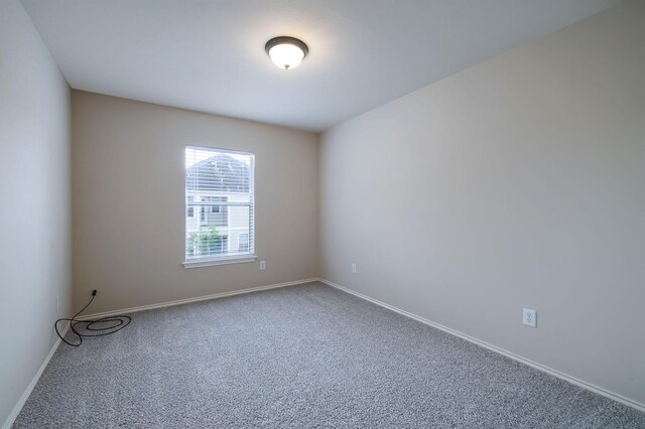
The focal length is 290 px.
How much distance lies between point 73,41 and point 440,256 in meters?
3.56

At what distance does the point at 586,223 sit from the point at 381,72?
1966mm

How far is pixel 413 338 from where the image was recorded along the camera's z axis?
265 cm

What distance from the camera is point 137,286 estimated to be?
339 cm

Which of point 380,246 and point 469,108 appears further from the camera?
point 380,246

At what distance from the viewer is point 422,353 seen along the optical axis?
2.37 meters

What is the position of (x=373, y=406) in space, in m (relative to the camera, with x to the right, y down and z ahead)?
(0.30, 1.14, 1.73)

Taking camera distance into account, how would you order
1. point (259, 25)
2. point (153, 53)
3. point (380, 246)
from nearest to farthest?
point (259, 25) → point (153, 53) → point (380, 246)

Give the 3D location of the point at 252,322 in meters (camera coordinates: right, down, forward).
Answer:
(-0.72, 1.12, 3.01)

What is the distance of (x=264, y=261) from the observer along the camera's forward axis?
4258 millimetres

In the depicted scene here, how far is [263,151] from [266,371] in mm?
2970

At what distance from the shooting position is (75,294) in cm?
304

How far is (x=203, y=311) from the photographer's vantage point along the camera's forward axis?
3330 millimetres

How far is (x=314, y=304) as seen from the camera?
3582mm

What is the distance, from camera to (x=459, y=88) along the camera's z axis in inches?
106

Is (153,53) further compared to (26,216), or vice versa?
(153,53)

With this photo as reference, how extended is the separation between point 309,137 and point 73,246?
3285mm

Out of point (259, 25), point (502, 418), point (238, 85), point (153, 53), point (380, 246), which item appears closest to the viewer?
point (502, 418)

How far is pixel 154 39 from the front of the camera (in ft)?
7.15

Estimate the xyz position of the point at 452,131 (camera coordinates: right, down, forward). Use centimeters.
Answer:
(122, -78, 276)

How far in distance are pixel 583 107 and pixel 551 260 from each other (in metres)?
1.06

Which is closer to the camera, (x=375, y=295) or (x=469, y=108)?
(x=469, y=108)

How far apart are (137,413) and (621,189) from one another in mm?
3172
